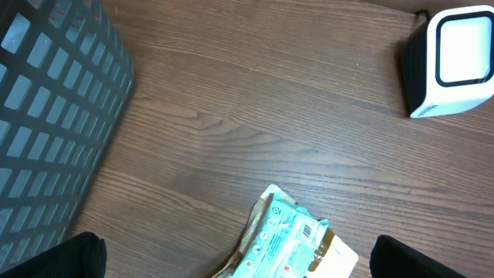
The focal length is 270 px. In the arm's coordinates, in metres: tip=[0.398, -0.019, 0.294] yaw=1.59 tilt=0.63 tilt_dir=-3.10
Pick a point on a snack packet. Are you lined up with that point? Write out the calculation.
Snack packet: at (292, 261)
Spot straight below the gripper: (235, 212)
Offset right in the image ≈ 0.071 m
Offset up in the image ≈ -0.055 m
Image right, in the arm's axes = (cos(yaw), sin(yaw)) = (cos(1.59), sin(1.59)) = (-0.019, 1.000)
Image up, in the arm's axes = (-sin(yaw), cos(yaw)) = (-1.000, -0.019)
Move = offset right × image right + offset up × image up = 0.071 × (-0.019, 1.000) + (-0.055) × (-1.000, -0.019) = (0.054, 0.072) m
New position = tip + move = (0.398, -0.019) + (0.054, 0.072) = (0.452, 0.053) m
Length of the move = √(0.054² + 0.072²) = 0.090 m
Lined up (within 0.02 m)? 0.090 ≥ 0.02, so no
